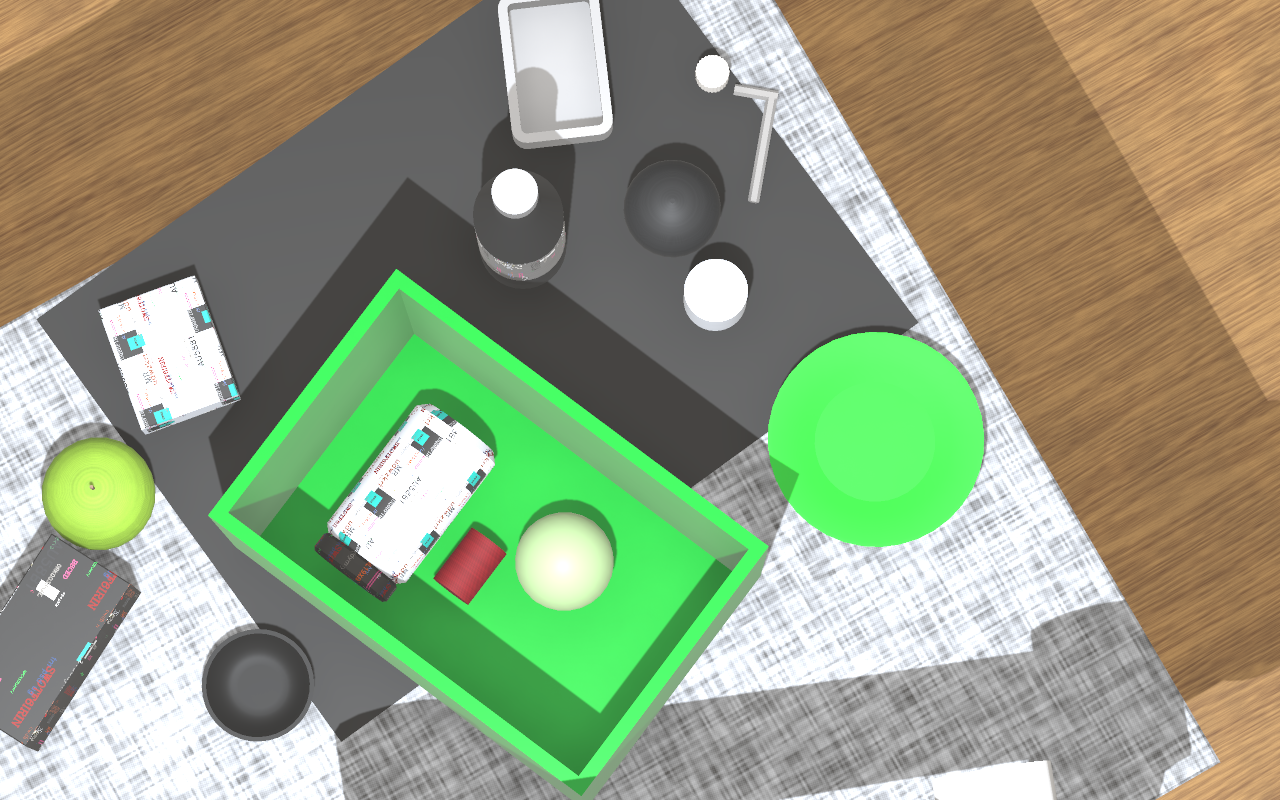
true width of the bowl at [257, 685]: 0.08 meters
the cylinder at [469, 566] distance from lens: 3.39 meters
the box at [55, 636] / the tray at [555, 72] distance: 0.52 meters
